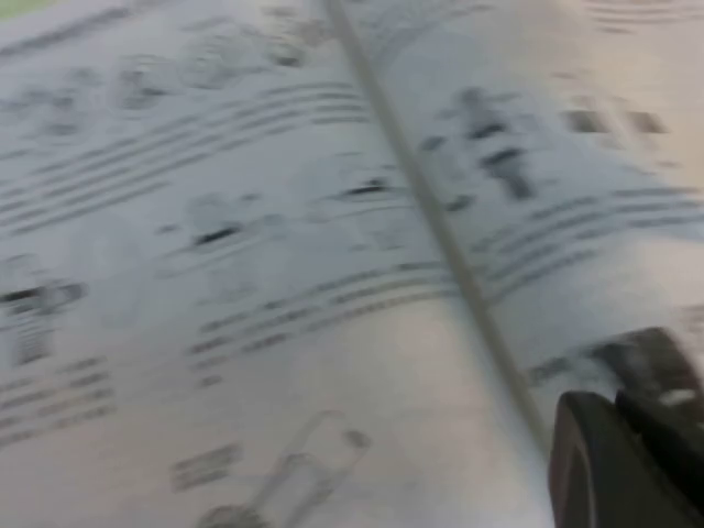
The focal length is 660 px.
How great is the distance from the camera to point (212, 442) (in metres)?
0.19

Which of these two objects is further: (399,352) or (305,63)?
(305,63)

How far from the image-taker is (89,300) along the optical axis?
0.22m

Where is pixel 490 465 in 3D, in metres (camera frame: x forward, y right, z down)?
(0.181, 0.039, 0.052)

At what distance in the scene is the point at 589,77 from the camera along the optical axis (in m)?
0.24

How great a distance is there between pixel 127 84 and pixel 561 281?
0.19 meters

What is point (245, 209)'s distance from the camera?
9.16 inches

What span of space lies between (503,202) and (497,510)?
3.53 inches

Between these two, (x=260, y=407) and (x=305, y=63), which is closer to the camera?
(x=260, y=407)

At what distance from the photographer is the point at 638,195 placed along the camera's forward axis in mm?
210

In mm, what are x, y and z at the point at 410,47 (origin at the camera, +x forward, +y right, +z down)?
(265, 25, -90)

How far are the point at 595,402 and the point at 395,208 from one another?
13.6cm

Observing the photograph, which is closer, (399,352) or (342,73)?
(399,352)

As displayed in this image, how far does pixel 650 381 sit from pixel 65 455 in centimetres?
16.2

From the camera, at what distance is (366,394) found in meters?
0.19

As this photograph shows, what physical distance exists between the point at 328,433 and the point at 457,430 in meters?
0.04

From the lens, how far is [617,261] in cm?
19.2

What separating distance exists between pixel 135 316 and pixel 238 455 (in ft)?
0.19

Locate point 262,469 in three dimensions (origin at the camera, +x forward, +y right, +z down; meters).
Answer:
(0.185, -0.024, 0.054)

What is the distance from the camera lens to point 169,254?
22.4cm

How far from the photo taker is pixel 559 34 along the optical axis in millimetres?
253
